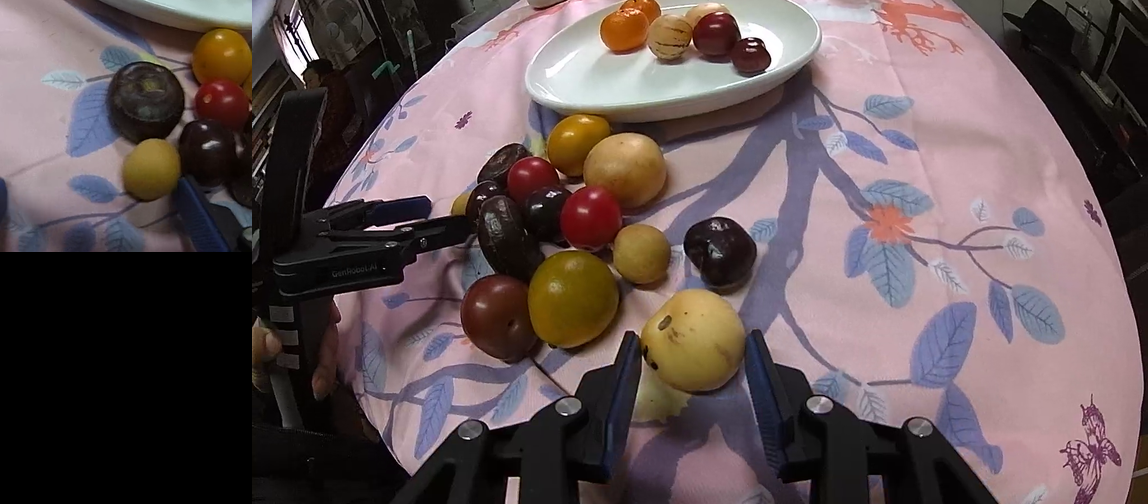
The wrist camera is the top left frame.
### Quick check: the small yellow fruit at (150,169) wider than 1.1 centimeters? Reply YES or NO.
YES

